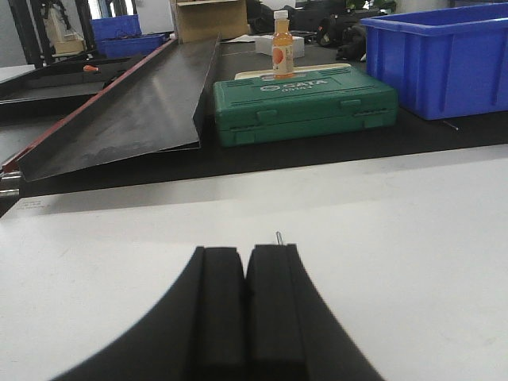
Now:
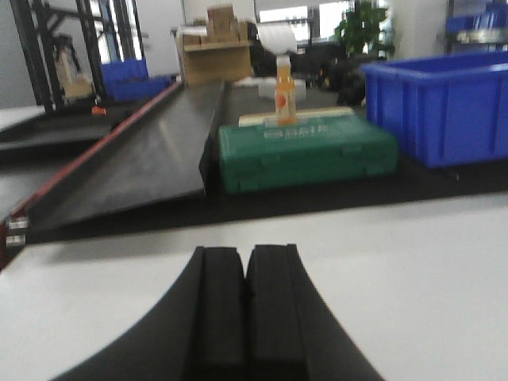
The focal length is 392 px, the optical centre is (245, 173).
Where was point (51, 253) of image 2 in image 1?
[45, 204]
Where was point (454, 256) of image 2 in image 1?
[450, 206]
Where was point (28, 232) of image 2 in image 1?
[21, 185]
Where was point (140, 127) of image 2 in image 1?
[133, 83]
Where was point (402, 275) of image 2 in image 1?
[398, 224]
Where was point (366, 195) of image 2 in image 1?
[363, 149]
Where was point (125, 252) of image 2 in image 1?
[121, 204]
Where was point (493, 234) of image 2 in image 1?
[490, 185]
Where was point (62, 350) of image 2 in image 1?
[59, 295]
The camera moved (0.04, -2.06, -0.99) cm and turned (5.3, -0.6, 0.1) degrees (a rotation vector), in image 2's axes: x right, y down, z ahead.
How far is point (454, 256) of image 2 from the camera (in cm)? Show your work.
In image 1: (450, 206)
Lens distortion: small
Without the rotation = (450, 206) rotated by (-5.3, 0.6, -0.1) degrees = (458, 243)
Parallax in y = 243 - 256 = -13 px
Pixels from centre = 243 - 173 = 70 px
Depth = (focal length * move down - pixels from centre * move ahead) / parallax = (392 * (-2.06) - 70 * (-0.99)) / (-13) = (-807.52 - (-69.3)) / (-13) = -738.22 / (-13) = 56.8 cm
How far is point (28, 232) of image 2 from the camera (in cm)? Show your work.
In image 1: (21, 185)
Lens distortion: small
Without the rotation = (21, 185) rotated by (-5.3, 0.6, -0.1) degrees = (25, 222)
Parallax in y = 222 - 232 = -10 px
Pixels from centre = 222 - 173 = 49 px
Depth = (focal length * move down - pixels from centre * move ahead) / parallax = (392 * (-2.06) - 49 * (-0.99)) / (-10) = (-807.52 - (-48.51)) / (-10) = -759.01 / (-10) = 75.9 cm
